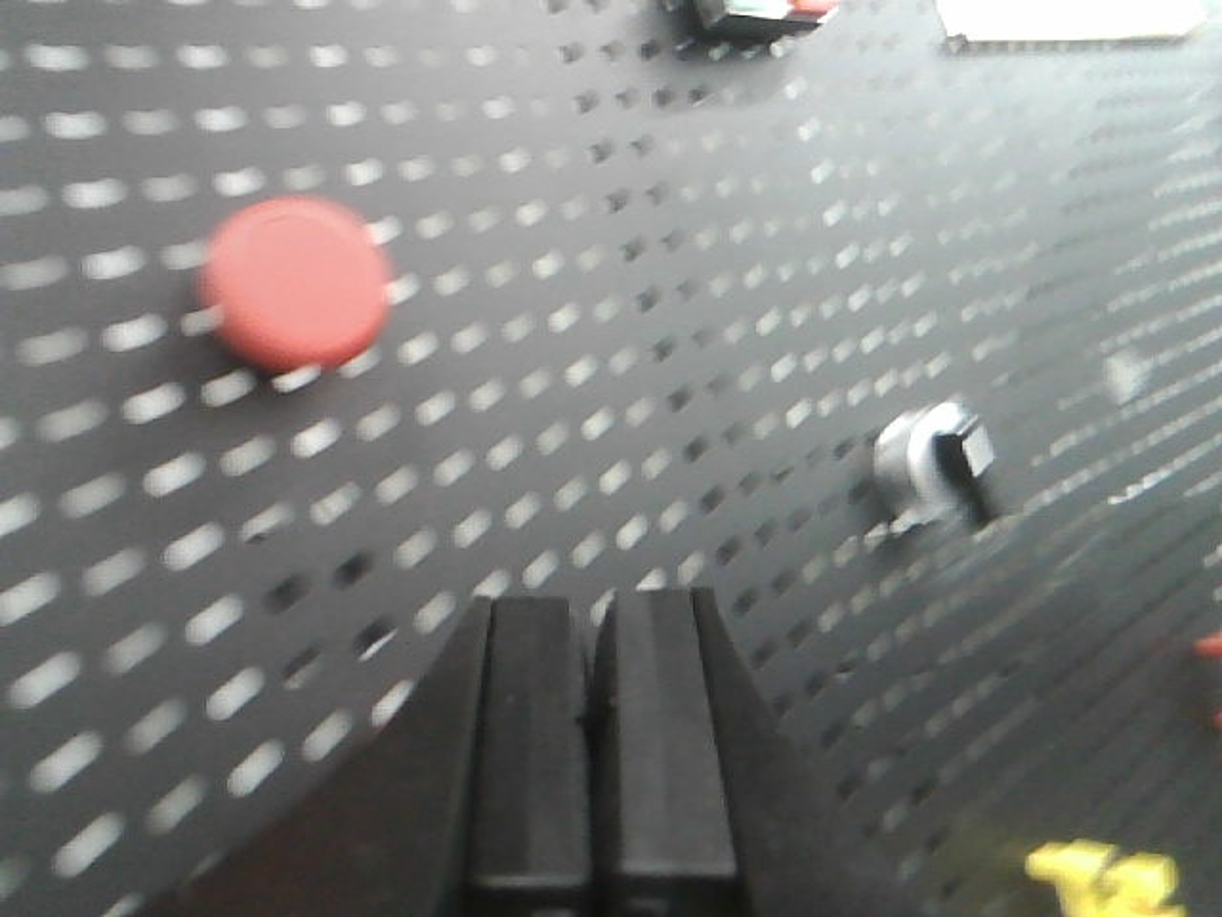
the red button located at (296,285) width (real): 4.0 centimeters
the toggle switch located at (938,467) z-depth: 31.1 centimeters
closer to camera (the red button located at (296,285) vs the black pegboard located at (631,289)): The red button
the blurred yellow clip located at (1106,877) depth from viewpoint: 30.0 centimeters
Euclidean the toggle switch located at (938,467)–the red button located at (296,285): 21.4 centimeters
